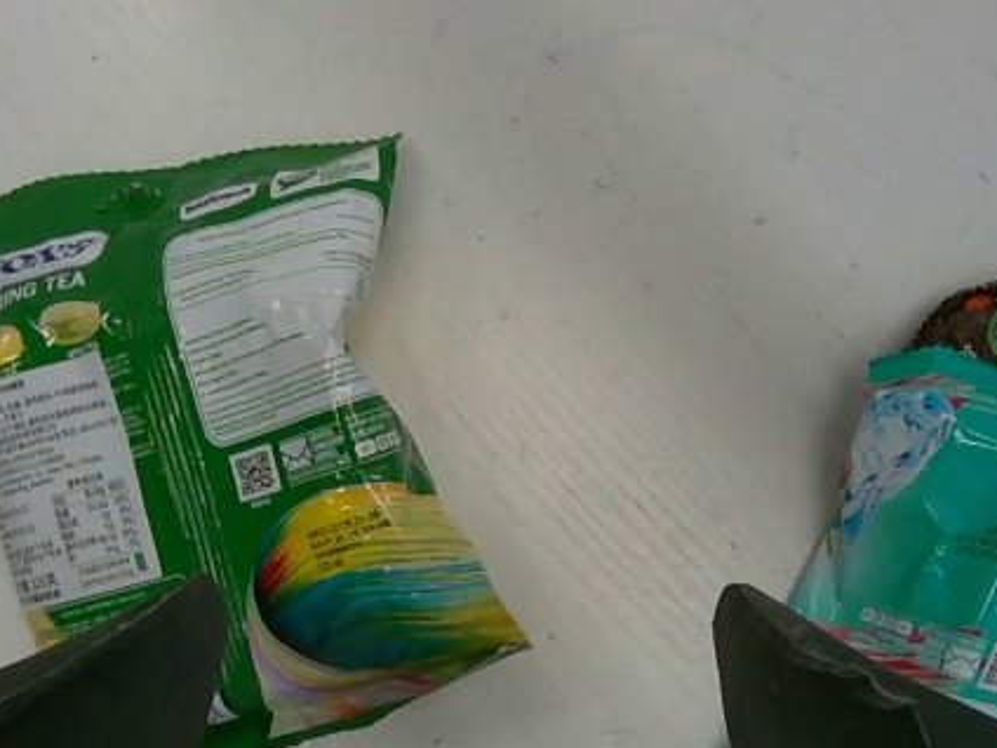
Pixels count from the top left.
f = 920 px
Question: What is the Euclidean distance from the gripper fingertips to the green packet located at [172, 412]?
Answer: 4.6 in

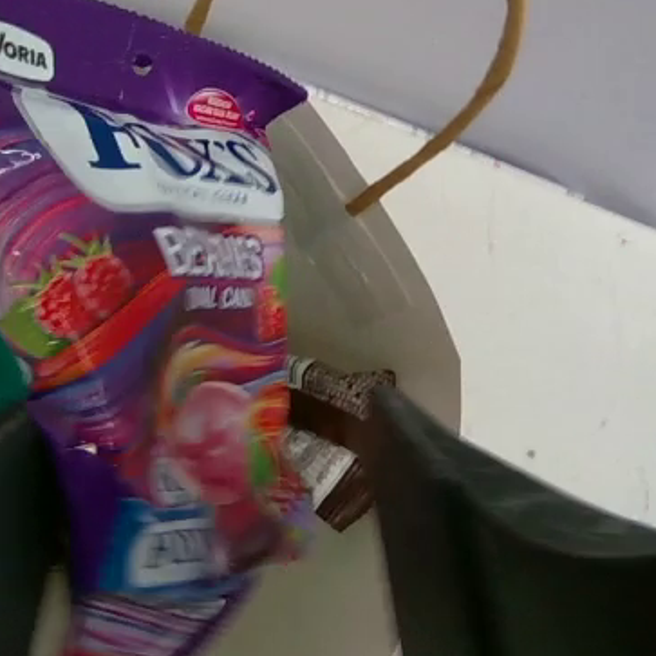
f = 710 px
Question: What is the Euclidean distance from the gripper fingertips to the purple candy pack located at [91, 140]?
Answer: 2.4 in

